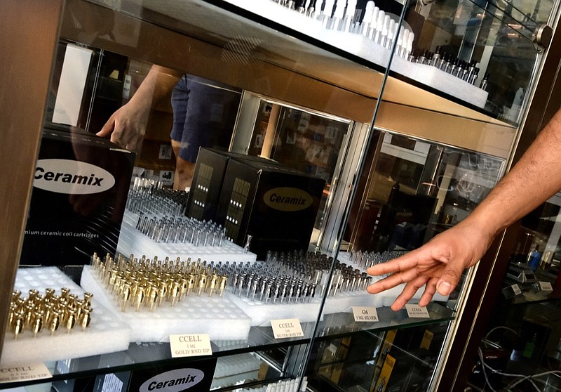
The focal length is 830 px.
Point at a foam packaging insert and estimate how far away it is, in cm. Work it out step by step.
Pixel: (176, 315)
Opposite edges: (80, 284), (249, 327)
Apparent size = sqrt((249 - 80)^2 + (327 - 284)^2) = 174 px
Real size ≈ 20.8 cm
Depth = focal length * real size / apparent size = 830 * 20.8 / 174 = 99.2 cm
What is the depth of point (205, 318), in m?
0.999
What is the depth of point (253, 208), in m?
1.175
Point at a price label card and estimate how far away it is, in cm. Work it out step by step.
Pixel: (190, 345)
Opposite edges: (170, 345), (210, 345)
Apparent size = 210 - 170 = 40 px
Real size ≈ 4.7 cm
Depth = focal length * real size / apparent size = 830 * 4.7 / 40 = 97.5 cm
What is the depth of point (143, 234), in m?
1.065
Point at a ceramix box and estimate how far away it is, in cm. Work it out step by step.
Pixel: (75, 198)
Opposite edges: (57, 264), (93, 135)
Apparent size = sqrt((93 - 57)^2 + (264 - 135)^2) = 134 px
Real size ≈ 15.6 cm
Depth = focal length * real size / apparent size = 830 * 15.6 / 134 = 96.6 cm
